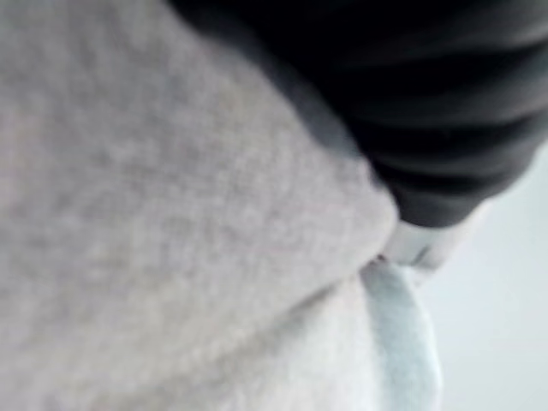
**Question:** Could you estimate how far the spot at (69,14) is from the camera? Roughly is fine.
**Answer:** 5 centimeters or so.

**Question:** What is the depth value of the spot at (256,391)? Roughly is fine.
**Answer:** Around 8 centimeters.

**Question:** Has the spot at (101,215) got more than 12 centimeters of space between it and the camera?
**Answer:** No

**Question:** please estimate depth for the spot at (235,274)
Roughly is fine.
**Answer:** The camera is 7 centimeters from the spot at (235,274).

